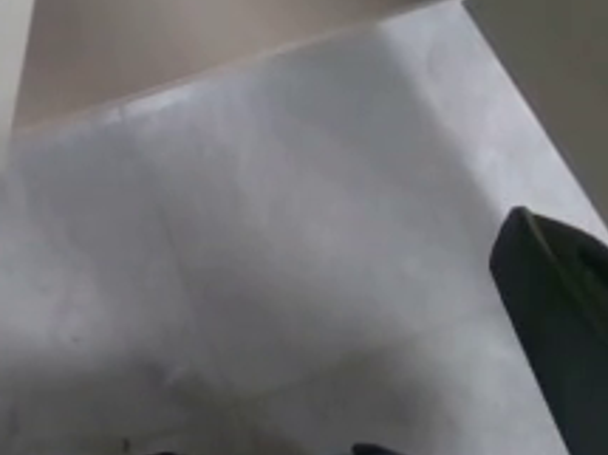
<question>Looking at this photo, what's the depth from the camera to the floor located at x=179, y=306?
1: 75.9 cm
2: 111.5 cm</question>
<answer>1: 75.9 cm</answer>
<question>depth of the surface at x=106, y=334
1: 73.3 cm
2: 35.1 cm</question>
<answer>1: 73.3 cm</answer>
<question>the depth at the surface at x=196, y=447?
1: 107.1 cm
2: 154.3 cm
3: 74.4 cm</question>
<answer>3: 74.4 cm</answer>
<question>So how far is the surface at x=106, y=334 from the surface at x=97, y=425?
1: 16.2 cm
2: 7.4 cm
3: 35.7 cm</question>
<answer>2: 7.4 cm</answer>
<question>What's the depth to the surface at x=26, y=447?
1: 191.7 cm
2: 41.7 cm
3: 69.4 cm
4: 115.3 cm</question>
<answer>3: 69.4 cm</answer>
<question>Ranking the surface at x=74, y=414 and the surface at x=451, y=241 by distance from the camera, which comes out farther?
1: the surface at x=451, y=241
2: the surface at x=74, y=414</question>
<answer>1: the surface at x=451, y=241</answer>
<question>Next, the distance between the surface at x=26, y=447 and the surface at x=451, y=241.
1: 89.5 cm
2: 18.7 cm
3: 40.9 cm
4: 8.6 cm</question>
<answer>3: 40.9 cm</answer>
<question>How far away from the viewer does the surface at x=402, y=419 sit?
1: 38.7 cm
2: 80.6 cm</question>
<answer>2: 80.6 cm</answer>
